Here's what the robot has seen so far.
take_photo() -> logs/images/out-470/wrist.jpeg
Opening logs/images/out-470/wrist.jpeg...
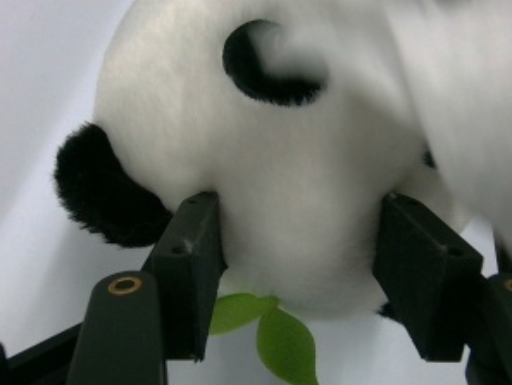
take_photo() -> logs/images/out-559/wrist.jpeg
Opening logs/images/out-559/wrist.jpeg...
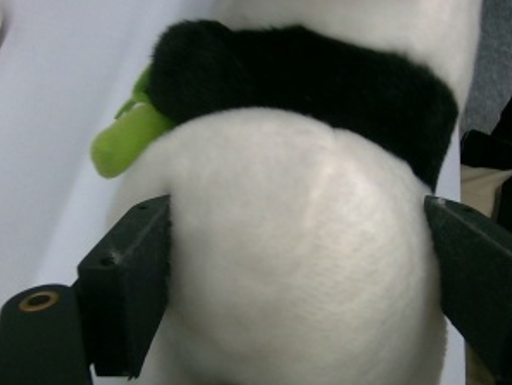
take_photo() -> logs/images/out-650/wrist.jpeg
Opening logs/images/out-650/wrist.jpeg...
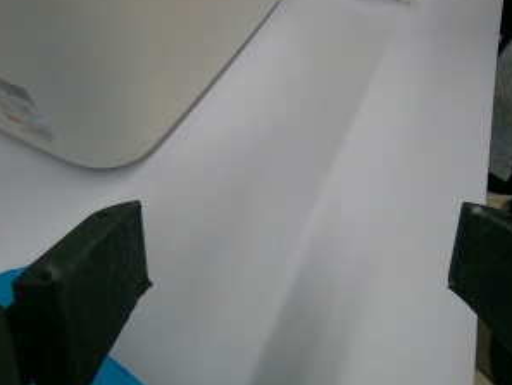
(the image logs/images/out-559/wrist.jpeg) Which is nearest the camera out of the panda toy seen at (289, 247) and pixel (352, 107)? The panda toy seen at (289, 247).
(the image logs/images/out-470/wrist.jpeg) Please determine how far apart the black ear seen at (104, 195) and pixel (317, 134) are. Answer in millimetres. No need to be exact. 52 mm.
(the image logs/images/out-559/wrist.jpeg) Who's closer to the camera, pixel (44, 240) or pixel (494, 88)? Pixel (44, 240).
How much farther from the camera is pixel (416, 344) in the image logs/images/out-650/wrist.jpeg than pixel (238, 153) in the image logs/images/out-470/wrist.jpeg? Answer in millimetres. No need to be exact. 91 mm.
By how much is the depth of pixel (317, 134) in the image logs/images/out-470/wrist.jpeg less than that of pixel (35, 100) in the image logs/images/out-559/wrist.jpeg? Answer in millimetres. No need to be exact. 167 mm.
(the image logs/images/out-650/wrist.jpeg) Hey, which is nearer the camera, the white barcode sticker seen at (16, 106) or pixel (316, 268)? The white barcode sticker seen at (16, 106).
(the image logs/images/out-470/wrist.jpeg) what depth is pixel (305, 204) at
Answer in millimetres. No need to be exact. 88 mm.
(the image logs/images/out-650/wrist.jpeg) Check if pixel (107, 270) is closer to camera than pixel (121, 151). Yep.
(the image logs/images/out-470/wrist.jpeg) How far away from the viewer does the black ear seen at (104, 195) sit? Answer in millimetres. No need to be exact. 90 mm.
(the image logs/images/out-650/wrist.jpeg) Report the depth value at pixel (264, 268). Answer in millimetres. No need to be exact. 189 mm.
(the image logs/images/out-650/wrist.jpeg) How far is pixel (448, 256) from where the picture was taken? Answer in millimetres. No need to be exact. 205 mm.
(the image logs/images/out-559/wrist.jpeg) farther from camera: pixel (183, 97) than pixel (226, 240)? Yep.
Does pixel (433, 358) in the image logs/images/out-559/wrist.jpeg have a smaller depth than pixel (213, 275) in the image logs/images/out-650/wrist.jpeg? Yep.
